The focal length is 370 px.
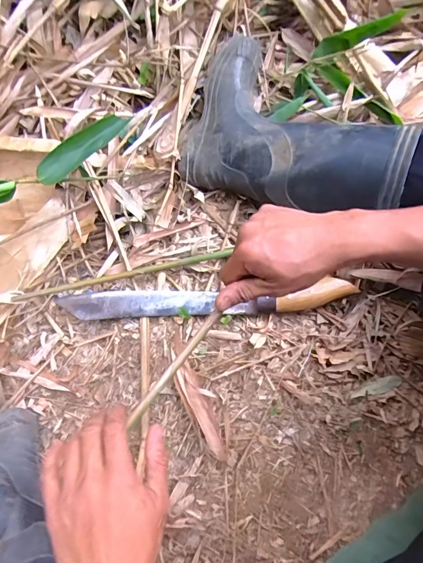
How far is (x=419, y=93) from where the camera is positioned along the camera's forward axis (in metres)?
0.64

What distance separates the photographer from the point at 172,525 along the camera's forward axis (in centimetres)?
47.5

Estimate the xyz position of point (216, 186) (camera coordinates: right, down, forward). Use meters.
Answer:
(0.008, -0.165, 0.635)

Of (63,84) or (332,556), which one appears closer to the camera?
(332,556)

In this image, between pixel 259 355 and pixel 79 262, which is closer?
pixel 259 355

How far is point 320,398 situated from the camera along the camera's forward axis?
0.52 meters

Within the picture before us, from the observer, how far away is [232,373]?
1.747ft

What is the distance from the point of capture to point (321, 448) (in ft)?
1.62

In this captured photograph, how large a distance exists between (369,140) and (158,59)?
0.40 metres

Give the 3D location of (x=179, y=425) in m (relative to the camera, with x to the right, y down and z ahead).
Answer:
(-0.045, 0.206, 0.524)

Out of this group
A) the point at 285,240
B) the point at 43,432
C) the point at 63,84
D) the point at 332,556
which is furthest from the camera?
the point at 63,84

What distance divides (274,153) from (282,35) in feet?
1.05

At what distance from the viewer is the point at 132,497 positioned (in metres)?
0.29

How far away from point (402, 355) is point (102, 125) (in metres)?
0.56

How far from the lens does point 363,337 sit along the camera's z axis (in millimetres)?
554

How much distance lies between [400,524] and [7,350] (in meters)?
0.62

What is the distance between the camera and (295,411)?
0.51 metres

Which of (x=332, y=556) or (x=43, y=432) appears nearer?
(x=332, y=556)

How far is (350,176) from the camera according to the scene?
50.8 cm

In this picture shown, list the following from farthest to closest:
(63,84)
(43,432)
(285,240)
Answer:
1. (63,84)
2. (43,432)
3. (285,240)

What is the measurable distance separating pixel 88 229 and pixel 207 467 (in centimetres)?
39.6

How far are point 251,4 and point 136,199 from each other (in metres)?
0.43

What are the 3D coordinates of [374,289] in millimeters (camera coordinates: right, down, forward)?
(257, 13, 577)
